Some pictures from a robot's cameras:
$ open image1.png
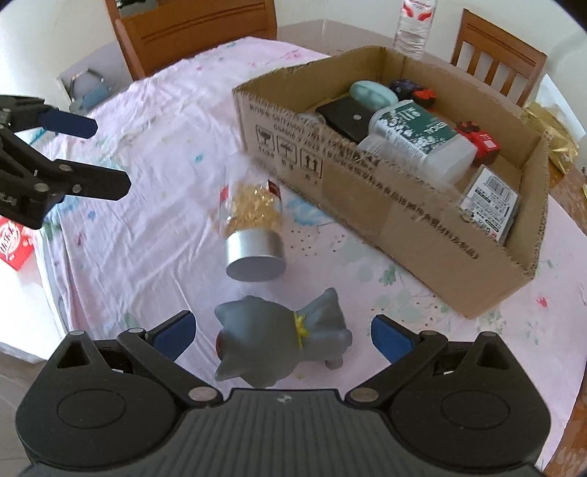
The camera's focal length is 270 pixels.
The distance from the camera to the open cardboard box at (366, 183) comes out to 160 mm.
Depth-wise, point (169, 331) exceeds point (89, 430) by 68 mm.
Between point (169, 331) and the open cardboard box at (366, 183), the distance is 136 mm.
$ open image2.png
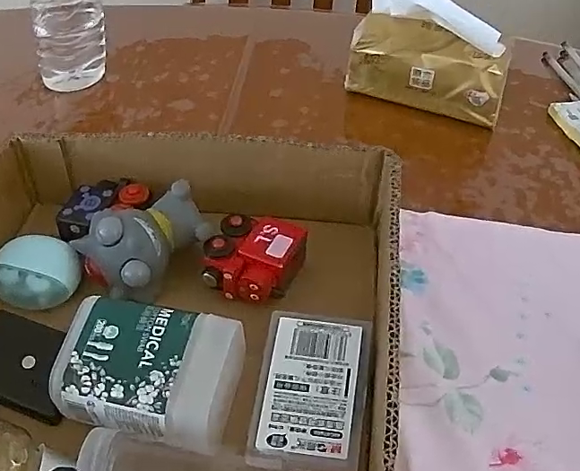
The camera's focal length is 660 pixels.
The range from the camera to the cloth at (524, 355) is 382 mm.
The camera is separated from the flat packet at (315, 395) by 325 mm.
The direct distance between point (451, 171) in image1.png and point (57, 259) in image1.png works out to 360 mm.
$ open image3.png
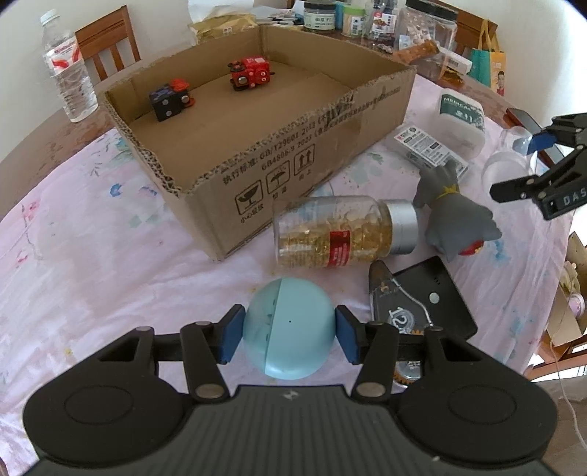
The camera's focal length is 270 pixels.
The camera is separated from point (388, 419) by 48 mm.
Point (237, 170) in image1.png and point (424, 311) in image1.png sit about 200 mm from each other.
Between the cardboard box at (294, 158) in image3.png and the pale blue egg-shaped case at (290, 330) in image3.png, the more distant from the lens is the cardboard box.
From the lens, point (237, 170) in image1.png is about 246 mm away.
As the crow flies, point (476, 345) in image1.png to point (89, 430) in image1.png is 108 mm.
